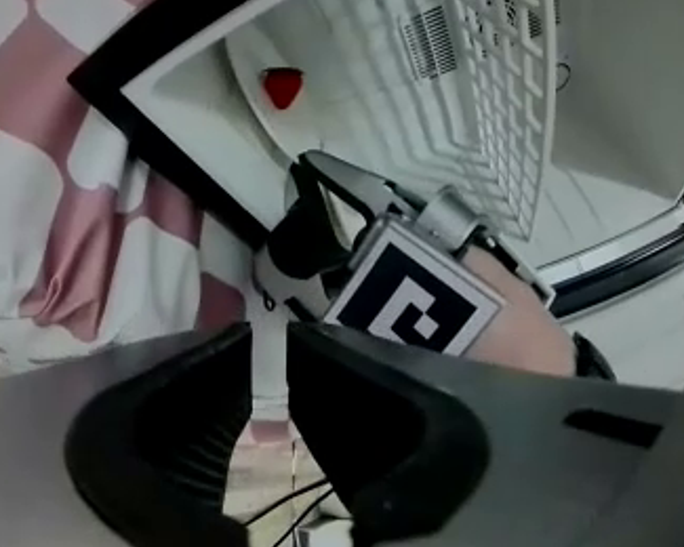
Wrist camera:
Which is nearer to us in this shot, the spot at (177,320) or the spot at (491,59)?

In this photo, of the spot at (177,320) and the spot at (491,59), the one closer to the camera is the spot at (177,320).

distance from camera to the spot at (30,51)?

The estimated depth of the spot at (30,51) from the camera is 87 millimeters.

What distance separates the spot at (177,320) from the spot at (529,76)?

distance from the spot at (177,320) to the spot at (529,76) is roughly 283 millimeters

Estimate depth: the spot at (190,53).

The spot at (190,53) is at a depth of 97 millimeters.

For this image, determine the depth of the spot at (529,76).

The spot at (529,76) is at a depth of 186 millimeters.

